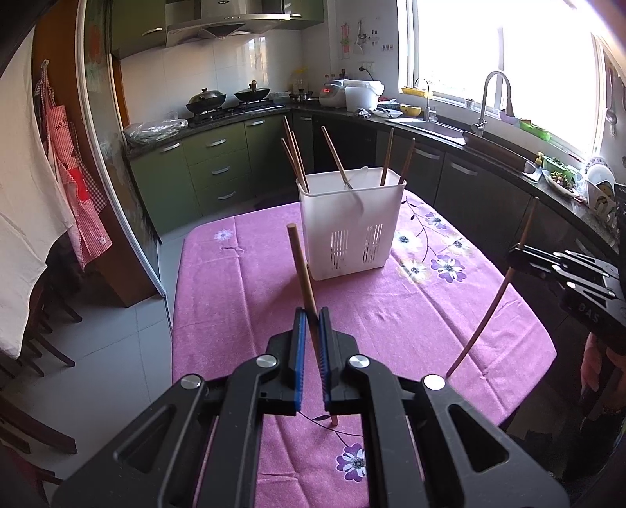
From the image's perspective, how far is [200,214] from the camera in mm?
1764

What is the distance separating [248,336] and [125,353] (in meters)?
1.241

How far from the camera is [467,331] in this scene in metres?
0.295

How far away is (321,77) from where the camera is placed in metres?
1.781

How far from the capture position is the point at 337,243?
0.343 meters

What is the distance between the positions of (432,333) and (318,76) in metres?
2.338

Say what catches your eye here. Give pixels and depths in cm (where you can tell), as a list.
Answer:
- wooden chopstick (304, 279)
- white slotted utensil caddy (352, 231): 33.4 cm

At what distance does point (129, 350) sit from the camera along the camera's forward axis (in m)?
0.992

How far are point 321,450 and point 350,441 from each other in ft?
0.112

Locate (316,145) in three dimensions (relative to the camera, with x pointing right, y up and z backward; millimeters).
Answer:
(42, 789, -1595)

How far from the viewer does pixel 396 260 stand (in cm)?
41.7

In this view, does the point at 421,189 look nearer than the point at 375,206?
No

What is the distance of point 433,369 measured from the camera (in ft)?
0.859

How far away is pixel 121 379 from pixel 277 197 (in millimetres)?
1816

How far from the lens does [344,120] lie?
4.084ft

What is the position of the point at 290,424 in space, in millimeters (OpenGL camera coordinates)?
(-23, -192, -225)

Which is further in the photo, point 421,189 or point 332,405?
point 421,189
